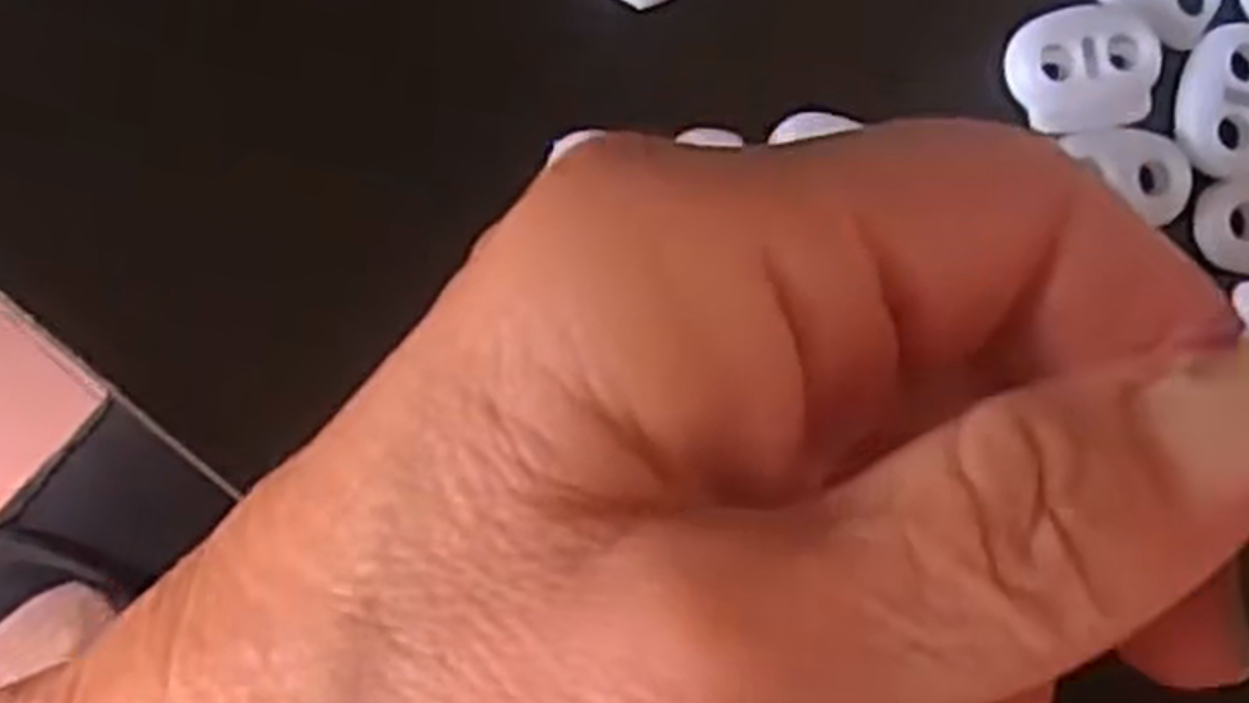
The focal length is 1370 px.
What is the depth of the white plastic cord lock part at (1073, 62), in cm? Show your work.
Edge pixels: (1003, 70), (1161, 70)
True span ≈ 2.3 cm
Apparent span = 1161 - 1003 = 158 px
Distance = focal length · true span / apparent span = 1370 · 2.3 / 158 = 19.9 cm
